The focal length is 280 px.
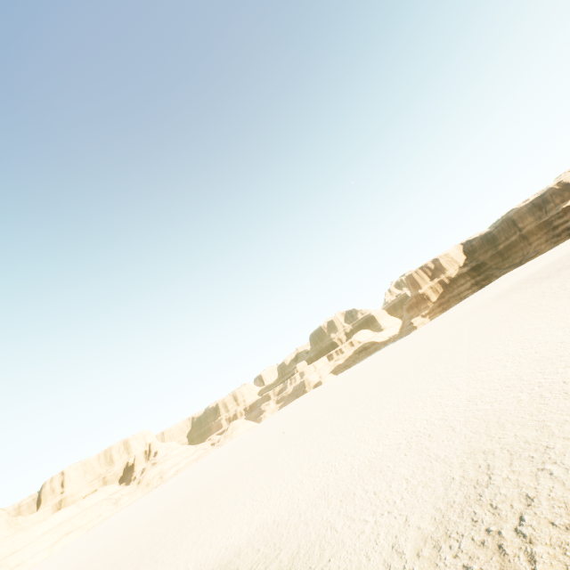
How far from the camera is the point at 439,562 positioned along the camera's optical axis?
420 centimetres

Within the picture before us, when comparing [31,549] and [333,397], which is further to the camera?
[31,549]

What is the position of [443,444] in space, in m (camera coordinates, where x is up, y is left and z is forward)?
(-4.26, -4.21, 7.59)

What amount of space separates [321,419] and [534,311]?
17387 mm

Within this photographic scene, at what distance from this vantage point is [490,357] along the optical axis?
12844 millimetres

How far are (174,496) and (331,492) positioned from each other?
1421 inches

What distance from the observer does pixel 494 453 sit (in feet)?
19.4

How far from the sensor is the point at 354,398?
25203mm

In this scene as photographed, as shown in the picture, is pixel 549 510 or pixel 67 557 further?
pixel 67 557

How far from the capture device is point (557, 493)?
163 inches

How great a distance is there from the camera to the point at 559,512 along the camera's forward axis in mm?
3857

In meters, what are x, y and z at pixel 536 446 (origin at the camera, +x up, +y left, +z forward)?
(-3.05, -4.75, 5.38)

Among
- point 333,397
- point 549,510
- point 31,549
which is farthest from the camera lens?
point 31,549

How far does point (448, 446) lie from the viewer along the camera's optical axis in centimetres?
734

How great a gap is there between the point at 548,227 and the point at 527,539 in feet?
294

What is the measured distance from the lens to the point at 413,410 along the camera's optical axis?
1201cm

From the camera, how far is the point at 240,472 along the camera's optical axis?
23.1 m

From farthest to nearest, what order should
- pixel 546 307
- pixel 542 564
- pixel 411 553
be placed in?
pixel 546 307 > pixel 411 553 > pixel 542 564

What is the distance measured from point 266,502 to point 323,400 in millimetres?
32004

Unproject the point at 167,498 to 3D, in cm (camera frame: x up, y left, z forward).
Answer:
(-2814, 1545, 3759)

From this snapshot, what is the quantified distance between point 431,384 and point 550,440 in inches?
379

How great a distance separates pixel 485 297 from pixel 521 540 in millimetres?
54770
